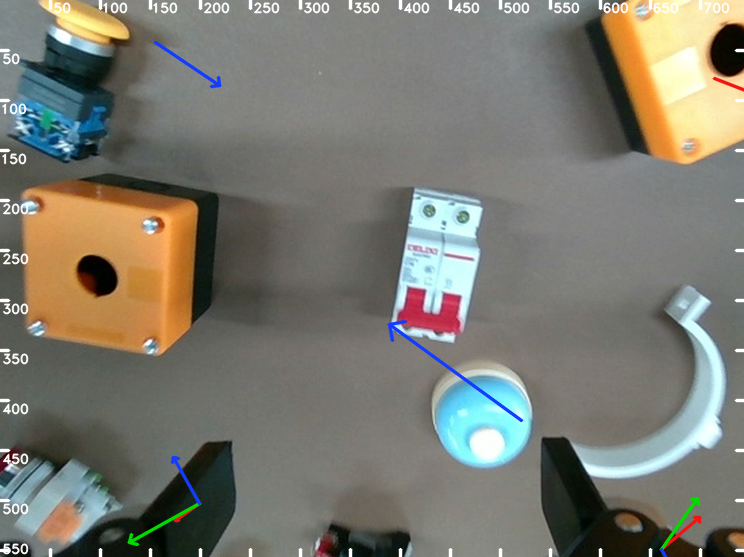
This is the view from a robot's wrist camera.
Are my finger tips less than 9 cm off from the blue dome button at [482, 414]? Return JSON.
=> {"answer": false}
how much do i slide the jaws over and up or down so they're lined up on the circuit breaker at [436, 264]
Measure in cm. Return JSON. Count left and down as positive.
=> {"left_cm": -1.9, "down_cm": -4.6}
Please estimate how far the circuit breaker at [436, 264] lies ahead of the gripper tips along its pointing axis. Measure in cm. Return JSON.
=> {"answer_cm": 9.6}
